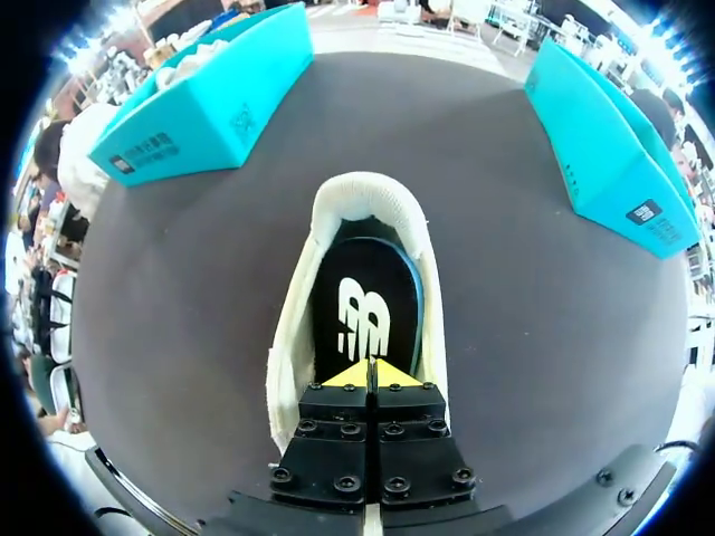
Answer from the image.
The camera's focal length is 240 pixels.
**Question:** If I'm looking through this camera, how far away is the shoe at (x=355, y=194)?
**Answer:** Around 83 millimeters.

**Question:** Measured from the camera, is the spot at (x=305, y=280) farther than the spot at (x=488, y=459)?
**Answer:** No.

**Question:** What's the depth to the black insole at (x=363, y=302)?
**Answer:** Around 106 millimeters.

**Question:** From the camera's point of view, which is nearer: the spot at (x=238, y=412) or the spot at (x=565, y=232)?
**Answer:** The spot at (x=238, y=412).

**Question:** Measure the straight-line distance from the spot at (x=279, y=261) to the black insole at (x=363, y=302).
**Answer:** Around 125 millimeters.

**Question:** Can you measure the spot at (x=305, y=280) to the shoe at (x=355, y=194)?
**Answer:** Around 46 millimeters.

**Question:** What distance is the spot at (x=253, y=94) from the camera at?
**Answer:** Around 192 millimeters.

